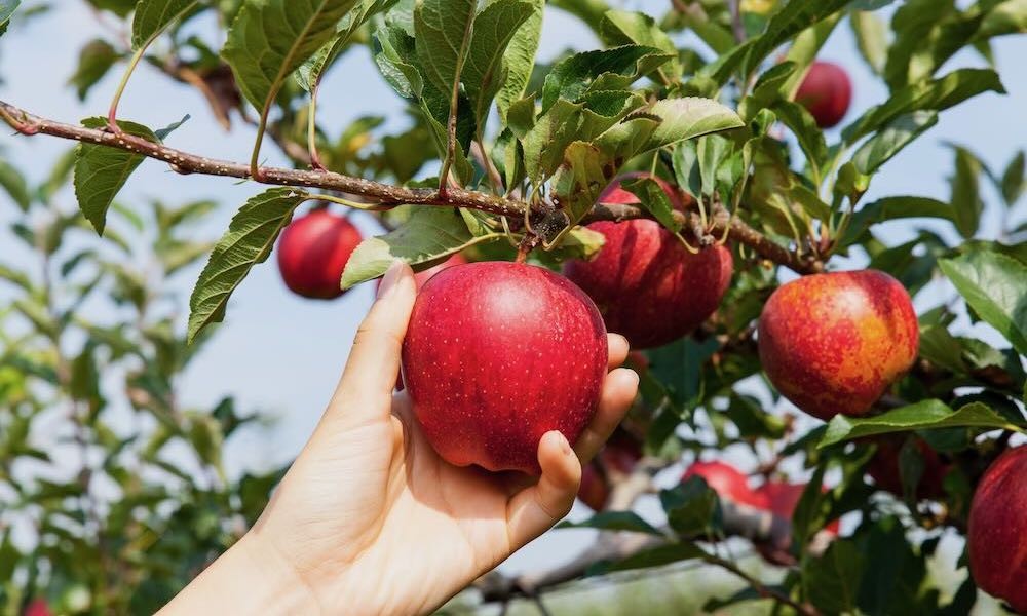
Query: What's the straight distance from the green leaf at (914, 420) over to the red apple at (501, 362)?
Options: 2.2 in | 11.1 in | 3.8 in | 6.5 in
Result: 6.5 in
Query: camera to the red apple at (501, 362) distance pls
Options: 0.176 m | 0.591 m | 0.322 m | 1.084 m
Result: 0.591 m
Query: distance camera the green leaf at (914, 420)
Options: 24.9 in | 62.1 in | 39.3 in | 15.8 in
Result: 24.9 in
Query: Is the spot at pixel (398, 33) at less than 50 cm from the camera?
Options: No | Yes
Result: No
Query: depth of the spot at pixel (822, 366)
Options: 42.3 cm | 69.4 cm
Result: 69.4 cm
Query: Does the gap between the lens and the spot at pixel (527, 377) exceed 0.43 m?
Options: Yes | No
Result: Yes
